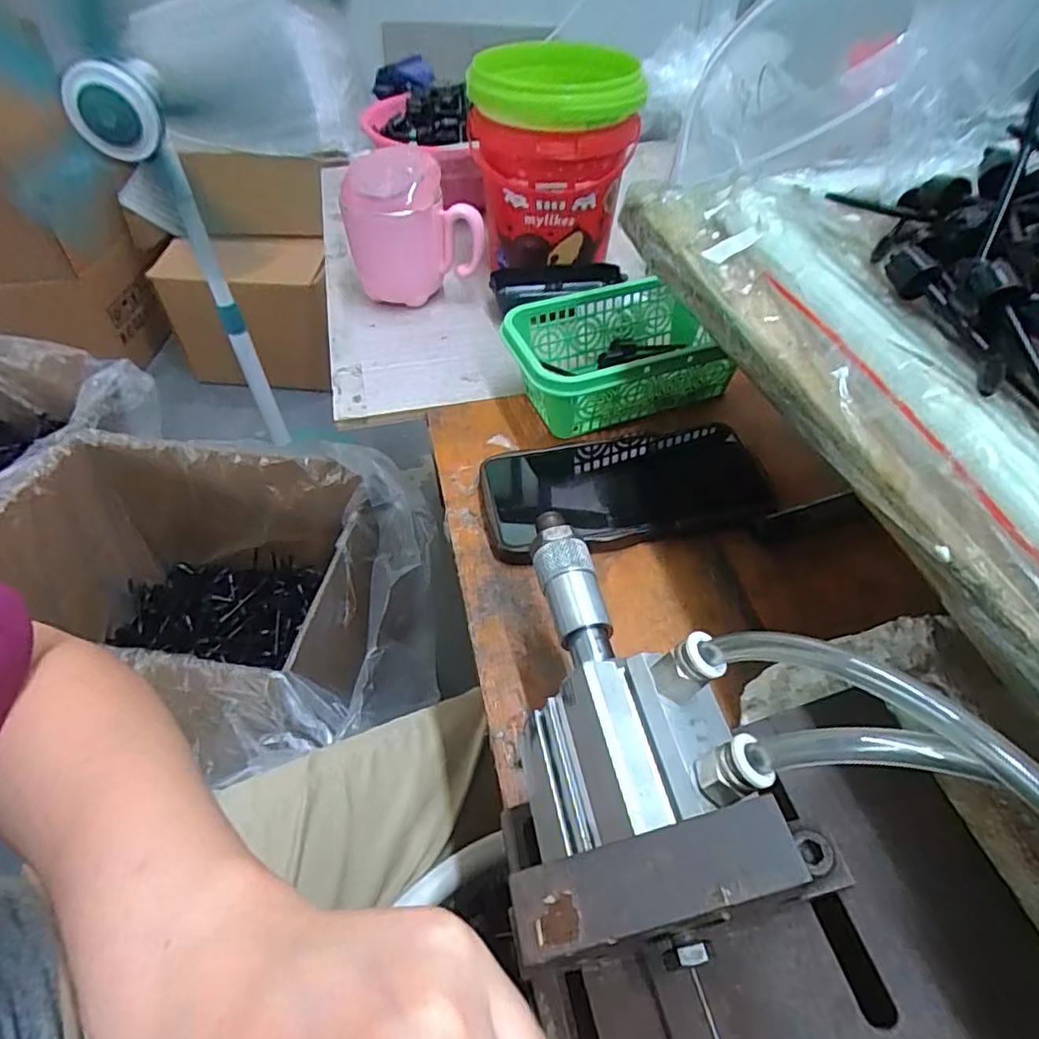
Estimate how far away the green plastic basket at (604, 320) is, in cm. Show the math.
Edges: (525, 392), (712, 337)
Actual span ≈ 13.4 cm
Span in the image = sqrt((712 - 525)^2 + (392 - 337)^2) = 195 px
Focal length ≈ 600 px
Depth = focal length * actual span / span in the image = 600 * 13.4 / 195 = 41.2 cm
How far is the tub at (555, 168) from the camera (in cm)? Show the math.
Edges: (555, 40), (555, 265)
Actual span ≈ 19.0 cm
Span in the image = 265 - 40 = 225 px
Depth = focal length * actual span / span in the image = 600 * 19.0 / 225 = 50.7 cm
